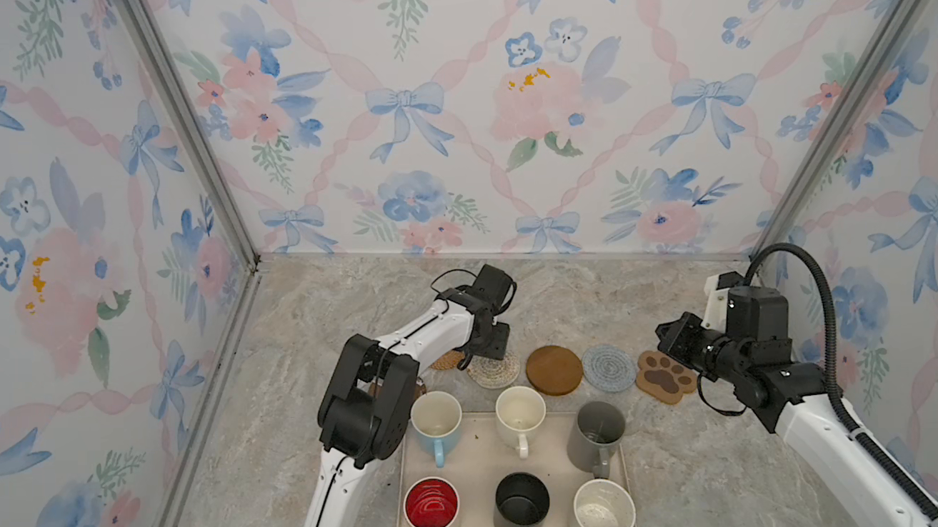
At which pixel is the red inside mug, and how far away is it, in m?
(431, 503), 0.849 m
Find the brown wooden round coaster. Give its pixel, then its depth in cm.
(554, 370), 104.2 cm
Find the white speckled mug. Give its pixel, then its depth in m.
(603, 513), 0.852 m
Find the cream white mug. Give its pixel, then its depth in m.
(519, 409), 0.928 m
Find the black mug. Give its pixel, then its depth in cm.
(520, 508), 86.0 cm
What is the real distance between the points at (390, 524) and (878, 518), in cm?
64.3
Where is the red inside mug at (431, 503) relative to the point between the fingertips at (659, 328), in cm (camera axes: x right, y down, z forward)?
-35.8, 27.9, 0.9
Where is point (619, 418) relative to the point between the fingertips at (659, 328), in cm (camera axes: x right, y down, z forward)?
-5.9, 14.4, 1.5
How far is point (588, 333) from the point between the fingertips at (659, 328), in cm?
26.8
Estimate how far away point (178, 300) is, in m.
0.985
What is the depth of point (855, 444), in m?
0.504
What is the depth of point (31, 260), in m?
0.635
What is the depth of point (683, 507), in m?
0.874
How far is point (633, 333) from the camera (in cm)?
110.2
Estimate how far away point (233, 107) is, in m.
0.980
